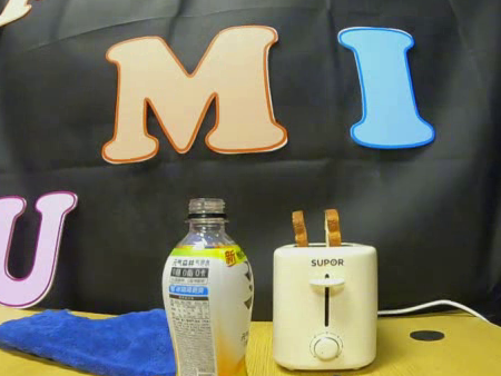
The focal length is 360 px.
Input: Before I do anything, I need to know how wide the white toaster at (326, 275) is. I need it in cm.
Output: About 13.1cm, judging by the image.
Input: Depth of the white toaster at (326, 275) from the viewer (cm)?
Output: It's 41.8cm away.
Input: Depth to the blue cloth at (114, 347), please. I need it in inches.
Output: Its depth is about 16.4in.
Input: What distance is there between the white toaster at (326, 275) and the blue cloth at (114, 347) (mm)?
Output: Close to 291mm.
